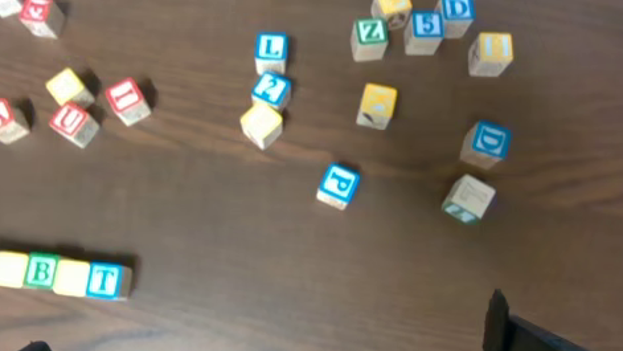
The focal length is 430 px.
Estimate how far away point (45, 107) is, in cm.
46.2
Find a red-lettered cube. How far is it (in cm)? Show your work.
Pixel: (74, 125)
Edge pixels: (65, 138), (85, 110)
Span in pixels = √((85 - 65)² + (138 - 110)²) = 34 px
Real span ≈ 3.4 cm
Depth = focal length × real span / span in pixels = 430 × 3.4 / 34 = 43.0 cm
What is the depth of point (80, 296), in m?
0.384
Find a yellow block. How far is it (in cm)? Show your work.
Pixel: (9, 266)
Edge pixels: (5, 286), (14, 251)
Span in pixels = √((14 - 5)² + (286 - 251)²) = 36 px
Real span ≈ 3.2 cm
Depth = focal length × real span / span in pixels = 430 × 3.2 / 36 = 38.2 cm
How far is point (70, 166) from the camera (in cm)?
44.5
